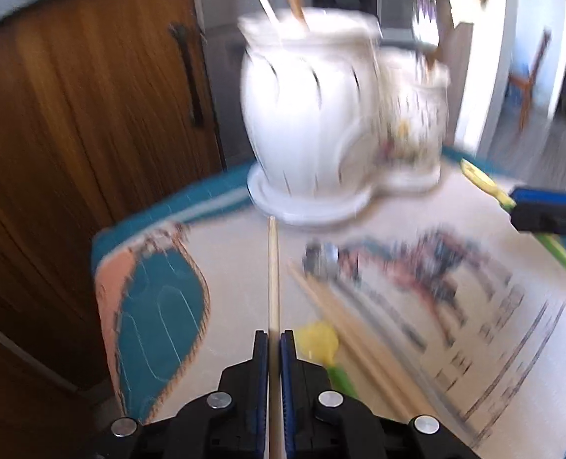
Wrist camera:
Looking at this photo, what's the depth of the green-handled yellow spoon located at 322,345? That's 6.9 in.
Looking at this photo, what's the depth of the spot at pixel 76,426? That's 15.0 in.
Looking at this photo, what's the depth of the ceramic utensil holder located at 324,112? That's 6.7 in.
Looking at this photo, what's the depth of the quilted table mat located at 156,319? That's 7.4 in.
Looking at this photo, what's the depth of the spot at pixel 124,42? That's 11.1 in.
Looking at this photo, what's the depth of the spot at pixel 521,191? That's 5.5 in.
